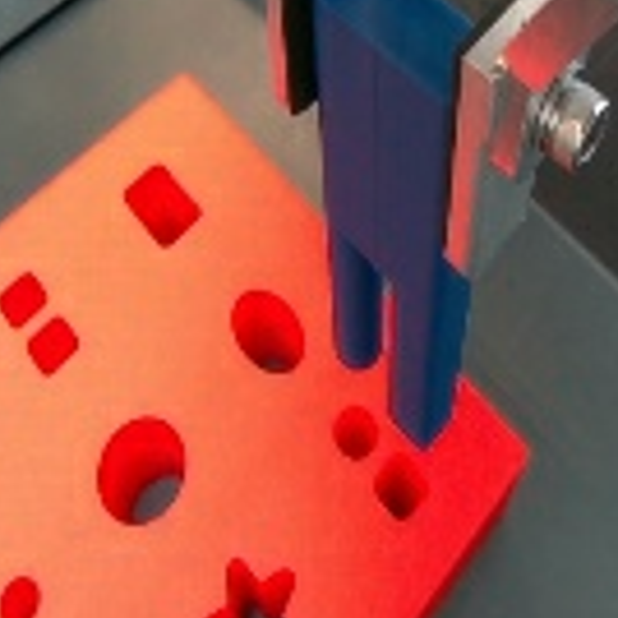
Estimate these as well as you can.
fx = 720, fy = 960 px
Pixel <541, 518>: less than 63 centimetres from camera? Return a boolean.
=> true
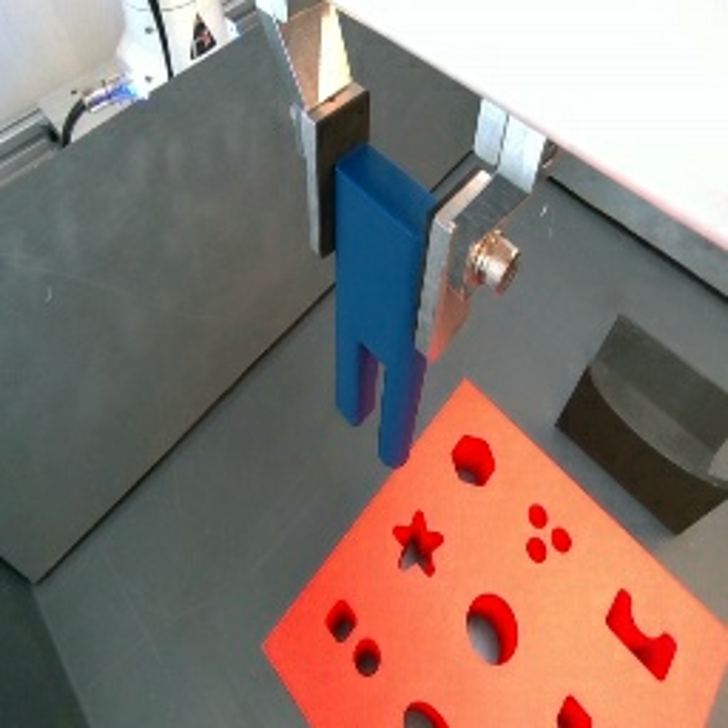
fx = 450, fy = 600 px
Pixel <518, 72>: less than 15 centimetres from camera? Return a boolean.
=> true
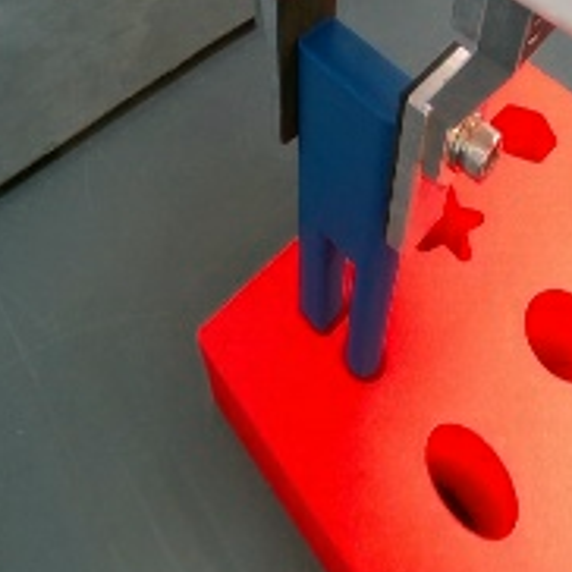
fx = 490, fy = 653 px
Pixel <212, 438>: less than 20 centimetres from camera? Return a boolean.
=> false
